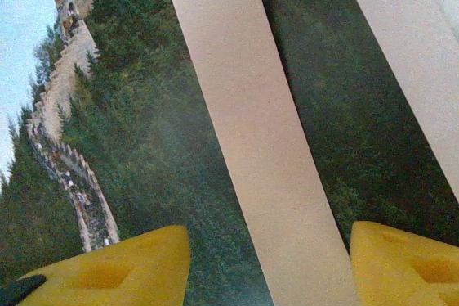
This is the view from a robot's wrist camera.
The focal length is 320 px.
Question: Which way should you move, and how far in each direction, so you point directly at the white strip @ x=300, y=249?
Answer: 10 mm right and 7 mm down

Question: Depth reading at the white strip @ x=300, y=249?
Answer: 99 mm

